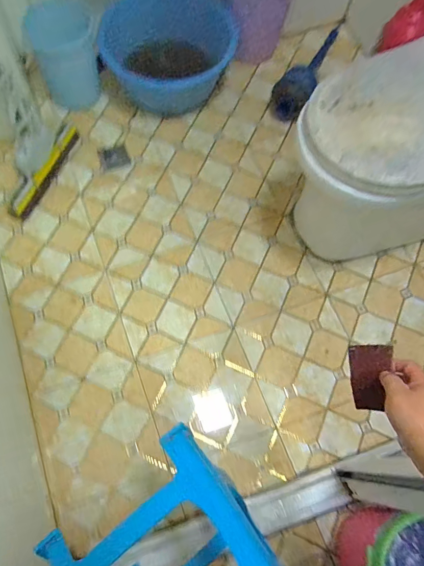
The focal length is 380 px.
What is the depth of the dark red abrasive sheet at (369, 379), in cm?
50.5
